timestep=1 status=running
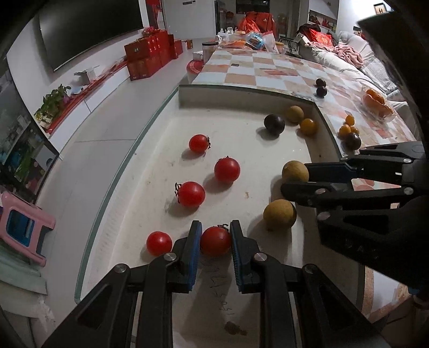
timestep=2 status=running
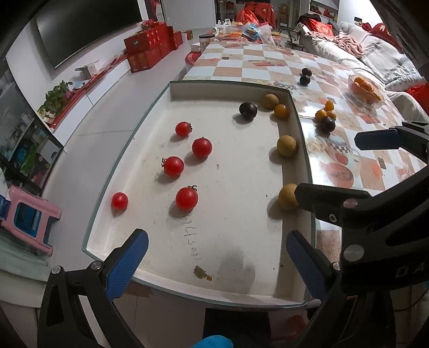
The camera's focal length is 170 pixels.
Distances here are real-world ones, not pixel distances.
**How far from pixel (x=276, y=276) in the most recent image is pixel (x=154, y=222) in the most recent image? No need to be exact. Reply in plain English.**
The Euclidean distance from pixel (x=154, y=222) in the most recent image to pixel (x=276, y=276) in the most recent image measures 13 centimeters.

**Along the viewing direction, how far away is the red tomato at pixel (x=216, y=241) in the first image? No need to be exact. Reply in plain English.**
The depth of the red tomato at pixel (x=216, y=241) in the first image is 11 centimeters.

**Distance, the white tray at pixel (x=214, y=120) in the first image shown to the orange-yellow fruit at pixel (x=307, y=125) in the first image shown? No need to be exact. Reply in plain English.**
Straight-line distance, the white tray at pixel (x=214, y=120) in the first image shown to the orange-yellow fruit at pixel (x=307, y=125) in the first image shown: 13 centimeters.

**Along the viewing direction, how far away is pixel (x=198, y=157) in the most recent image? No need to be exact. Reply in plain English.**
The range from the camera to pixel (x=198, y=157) in the most recent image is 20 centimeters.

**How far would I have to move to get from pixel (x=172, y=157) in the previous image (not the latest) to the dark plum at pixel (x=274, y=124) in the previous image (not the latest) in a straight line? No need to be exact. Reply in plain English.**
The segment joining pixel (x=172, y=157) in the previous image (not the latest) and the dark plum at pixel (x=274, y=124) in the previous image (not the latest) has a length of 13 centimeters.

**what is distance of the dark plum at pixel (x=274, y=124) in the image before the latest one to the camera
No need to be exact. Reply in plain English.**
The dark plum at pixel (x=274, y=124) in the image before the latest one has a depth from the camera of 18 centimeters.

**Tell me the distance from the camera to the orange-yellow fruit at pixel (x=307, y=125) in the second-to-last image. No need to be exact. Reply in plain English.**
The depth at the orange-yellow fruit at pixel (x=307, y=125) in the second-to-last image is 19 centimeters.

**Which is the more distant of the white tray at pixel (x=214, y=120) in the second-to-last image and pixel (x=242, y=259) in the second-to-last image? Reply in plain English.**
Between pixel (x=242, y=259) in the second-to-last image and the white tray at pixel (x=214, y=120) in the second-to-last image, the one that lies farther from the camera is the white tray at pixel (x=214, y=120) in the second-to-last image.

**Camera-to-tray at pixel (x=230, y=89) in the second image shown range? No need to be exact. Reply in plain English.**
Along the camera's viewing axis, the tray at pixel (x=230, y=89) in the second image shown is 25 centimeters out.

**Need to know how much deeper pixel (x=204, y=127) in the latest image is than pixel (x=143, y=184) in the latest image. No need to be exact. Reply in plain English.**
From the camera, pixel (x=204, y=127) in the latest image is more distant than pixel (x=143, y=184) in the latest image by 4 centimeters.

